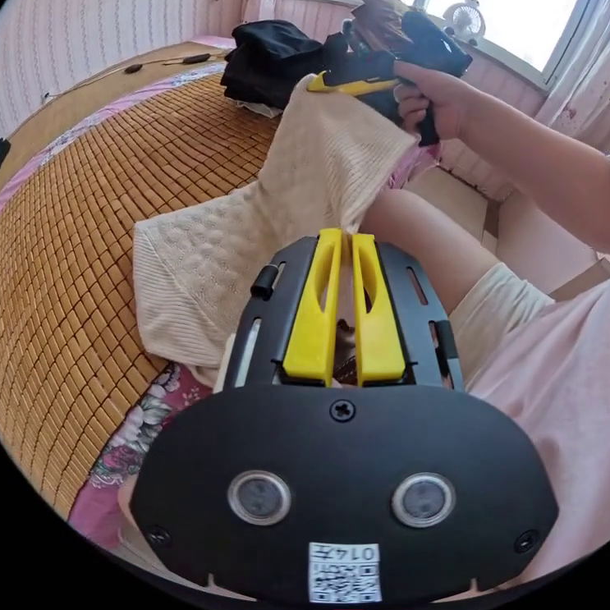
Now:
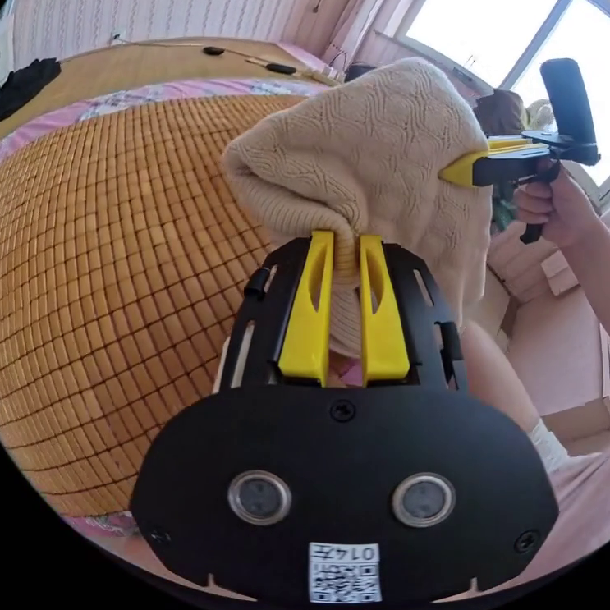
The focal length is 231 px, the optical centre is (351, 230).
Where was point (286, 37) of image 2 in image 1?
[199, 31]
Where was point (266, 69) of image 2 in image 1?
[182, 64]
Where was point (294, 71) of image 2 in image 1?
[208, 56]
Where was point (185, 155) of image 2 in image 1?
[126, 149]
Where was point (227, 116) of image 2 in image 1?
[155, 111]
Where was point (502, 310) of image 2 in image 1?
[482, 215]
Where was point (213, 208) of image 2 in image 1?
[153, 173]
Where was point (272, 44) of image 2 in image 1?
[186, 43]
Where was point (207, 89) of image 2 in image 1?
[134, 99]
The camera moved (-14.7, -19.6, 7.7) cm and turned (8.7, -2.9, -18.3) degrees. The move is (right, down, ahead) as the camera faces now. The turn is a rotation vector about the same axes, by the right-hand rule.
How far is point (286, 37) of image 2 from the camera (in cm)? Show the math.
Match in image 1: (199, 31)
Lens distortion: too large to triangulate
Estimated depth ~ 184.5 cm
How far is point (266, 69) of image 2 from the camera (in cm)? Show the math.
Match in image 1: (182, 64)
Lens distortion: too large to triangulate
Estimated depth ~ 118.4 cm
